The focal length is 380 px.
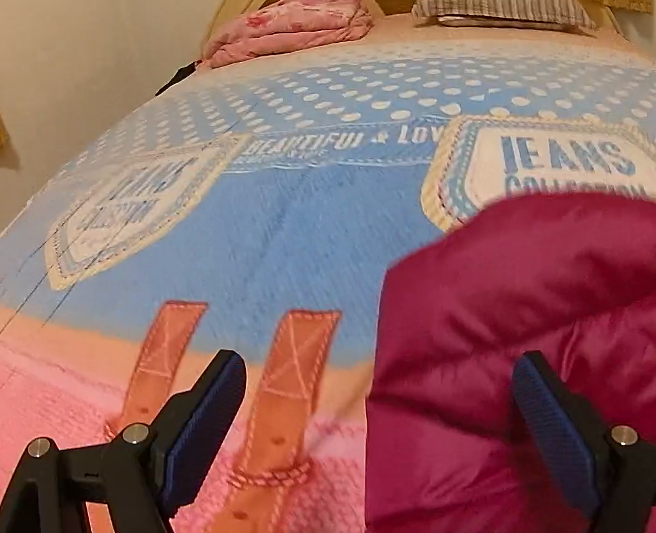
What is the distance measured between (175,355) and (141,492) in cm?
23.1

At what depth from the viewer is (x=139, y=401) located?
9.63 inches

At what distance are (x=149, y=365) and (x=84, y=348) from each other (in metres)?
0.088

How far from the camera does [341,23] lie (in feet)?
3.336

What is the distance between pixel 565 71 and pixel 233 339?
75.9 centimetres

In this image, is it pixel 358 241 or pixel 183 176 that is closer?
pixel 358 241

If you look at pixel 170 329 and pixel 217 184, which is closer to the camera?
pixel 170 329

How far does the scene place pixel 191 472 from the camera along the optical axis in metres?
0.072

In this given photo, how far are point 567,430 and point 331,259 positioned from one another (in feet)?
0.841

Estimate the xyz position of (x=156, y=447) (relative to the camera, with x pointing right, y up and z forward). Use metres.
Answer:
(-0.037, -0.038, 0.069)

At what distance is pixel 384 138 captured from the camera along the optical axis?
1.492 ft

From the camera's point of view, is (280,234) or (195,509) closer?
(195,509)

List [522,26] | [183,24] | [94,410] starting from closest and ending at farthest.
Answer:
1. [94,410]
2. [522,26]
3. [183,24]

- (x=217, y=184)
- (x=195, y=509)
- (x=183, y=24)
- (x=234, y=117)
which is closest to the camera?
(x=195, y=509)

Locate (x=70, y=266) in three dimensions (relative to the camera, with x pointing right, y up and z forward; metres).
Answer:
(-0.325, -0.004, 0.401)

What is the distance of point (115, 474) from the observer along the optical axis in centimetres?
5.9

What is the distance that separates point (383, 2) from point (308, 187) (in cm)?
131.4

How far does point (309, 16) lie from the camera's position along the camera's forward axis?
1.025 m

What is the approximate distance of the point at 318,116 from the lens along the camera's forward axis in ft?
1.817

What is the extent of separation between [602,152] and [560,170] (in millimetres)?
83

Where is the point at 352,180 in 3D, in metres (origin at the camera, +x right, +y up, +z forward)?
(0.025, 0.089, 0.392)

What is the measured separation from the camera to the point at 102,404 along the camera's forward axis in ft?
0.806

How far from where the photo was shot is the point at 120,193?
1.704 feet
